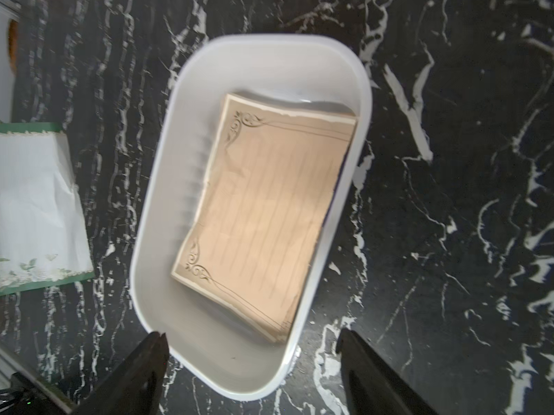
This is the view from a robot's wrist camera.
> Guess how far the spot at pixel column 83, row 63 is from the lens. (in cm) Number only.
35.9
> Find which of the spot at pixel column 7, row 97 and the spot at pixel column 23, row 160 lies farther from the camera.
spot at pixel column 7, row 97
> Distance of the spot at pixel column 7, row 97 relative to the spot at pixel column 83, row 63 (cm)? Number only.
33.6
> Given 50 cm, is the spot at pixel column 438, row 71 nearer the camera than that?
yes
